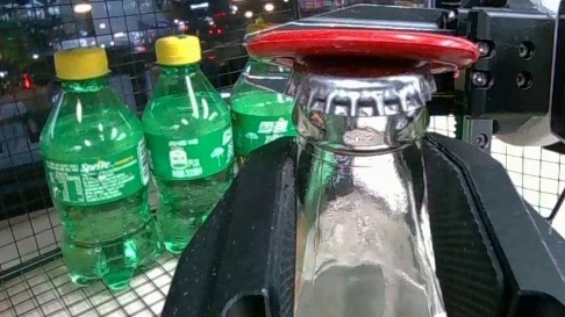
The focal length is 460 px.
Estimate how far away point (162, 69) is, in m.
0.323
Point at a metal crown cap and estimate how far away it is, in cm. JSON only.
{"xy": [324, 91], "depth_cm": 8.7}
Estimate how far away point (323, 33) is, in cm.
8.5
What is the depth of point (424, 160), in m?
0.103
